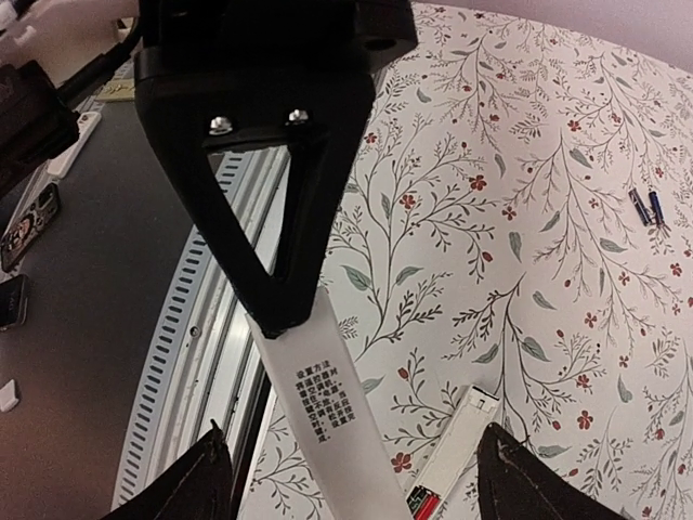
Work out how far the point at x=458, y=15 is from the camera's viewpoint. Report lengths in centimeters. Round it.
48 centimeters
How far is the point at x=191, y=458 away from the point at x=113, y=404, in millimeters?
352 millimeters
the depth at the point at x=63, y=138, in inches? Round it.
3 inches
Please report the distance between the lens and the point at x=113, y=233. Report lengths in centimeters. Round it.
41 centimeters
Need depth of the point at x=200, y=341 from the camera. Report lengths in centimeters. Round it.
34 centimeters
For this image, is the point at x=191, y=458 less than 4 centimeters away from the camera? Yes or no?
no
